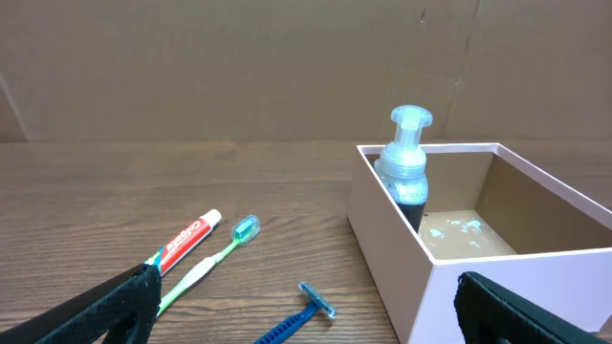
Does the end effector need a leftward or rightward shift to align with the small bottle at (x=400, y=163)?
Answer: Right.
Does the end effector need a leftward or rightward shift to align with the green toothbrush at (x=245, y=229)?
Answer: Left.
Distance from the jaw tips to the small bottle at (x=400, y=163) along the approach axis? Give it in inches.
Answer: 7 inches.
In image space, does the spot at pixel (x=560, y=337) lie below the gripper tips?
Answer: Yes.
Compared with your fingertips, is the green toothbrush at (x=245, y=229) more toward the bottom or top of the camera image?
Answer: Top.
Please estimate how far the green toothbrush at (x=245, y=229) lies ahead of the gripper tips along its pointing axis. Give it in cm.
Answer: 22 centimetres.
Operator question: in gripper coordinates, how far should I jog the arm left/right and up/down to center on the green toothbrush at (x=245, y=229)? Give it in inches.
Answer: 3 inches left, then 5 inches down.
